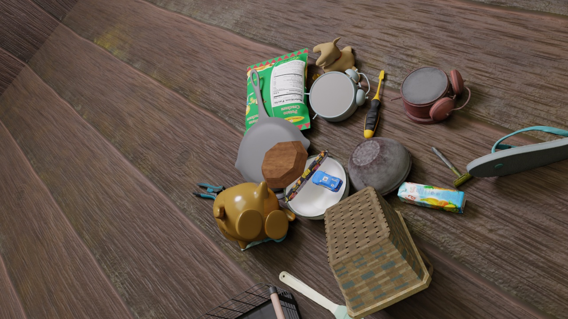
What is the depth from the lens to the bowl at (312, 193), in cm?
93.0
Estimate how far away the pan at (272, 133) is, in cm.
104.7
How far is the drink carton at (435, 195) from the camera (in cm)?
81.8
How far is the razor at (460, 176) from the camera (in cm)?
84.3
